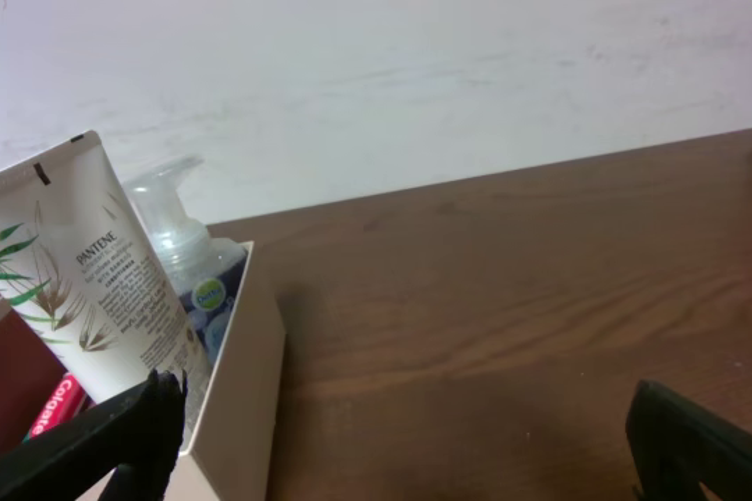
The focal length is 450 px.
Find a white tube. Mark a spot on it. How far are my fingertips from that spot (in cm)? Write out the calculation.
Where the fingertips would meet: pixel (403, 414), depth ~ 9.5 cm
White tube: pixel (95, 265), depth ~ 18.6 cm
Forward = object depth - fingertip depth = 18.6 - 9.5 = 9.1 cm
Right of the fingertips ~ -12.8 cm
Down from the fingertips ~ -2.8 cm
Distance = sqrt(forward**2 + right**2 + down**2) = sqrt(9.1**2 + (-12.8)**2 + (-2.8)**2) = 16.0 cm
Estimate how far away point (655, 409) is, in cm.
8.6
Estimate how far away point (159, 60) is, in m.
0.50
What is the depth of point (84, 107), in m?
0.52
